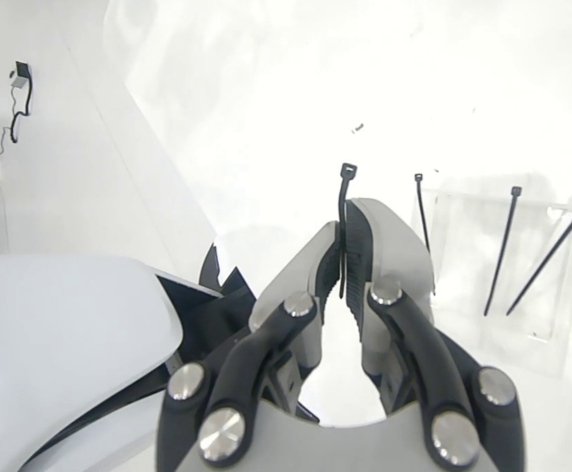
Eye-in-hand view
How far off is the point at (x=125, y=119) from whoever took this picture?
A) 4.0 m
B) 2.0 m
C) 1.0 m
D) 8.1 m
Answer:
B
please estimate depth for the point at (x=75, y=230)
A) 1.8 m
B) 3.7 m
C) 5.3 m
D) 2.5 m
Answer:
D
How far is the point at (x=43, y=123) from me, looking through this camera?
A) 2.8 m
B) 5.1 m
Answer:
A
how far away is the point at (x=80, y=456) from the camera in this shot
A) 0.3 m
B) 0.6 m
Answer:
A
